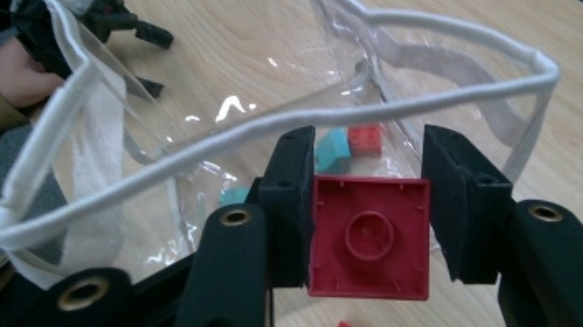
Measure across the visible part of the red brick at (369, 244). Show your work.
Physical size ≈ 2.9 cm
Edge pixels: (368, 297), (371, 176)
Size in the image = √((371 - 368)² + (297 - 176)²) = 121 px
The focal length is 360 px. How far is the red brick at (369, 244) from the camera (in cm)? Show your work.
Depth = focal length · physical size / size in the image = 360 · 2.9 / 121 = 8.6 cm
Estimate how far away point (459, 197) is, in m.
0.077
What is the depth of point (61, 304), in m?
0.052
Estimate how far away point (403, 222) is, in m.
0.088
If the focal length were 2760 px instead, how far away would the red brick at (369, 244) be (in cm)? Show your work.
Depth = focal length · physical size / size in the image = 2760 · 2.9 / 121 = 66.1 cm
